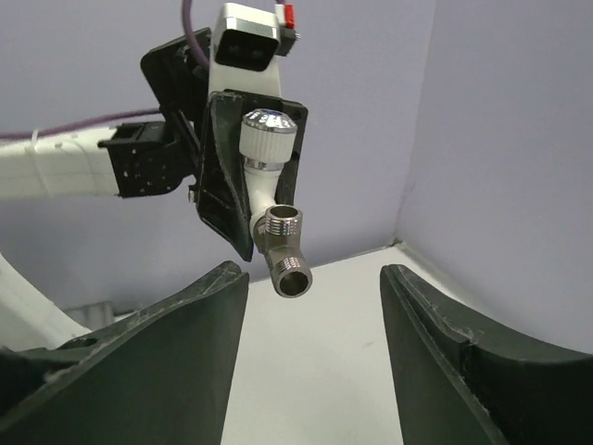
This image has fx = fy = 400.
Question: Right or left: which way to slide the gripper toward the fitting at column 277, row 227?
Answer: That's left.

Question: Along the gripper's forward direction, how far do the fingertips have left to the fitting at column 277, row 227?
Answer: About 5 cm, forward only.

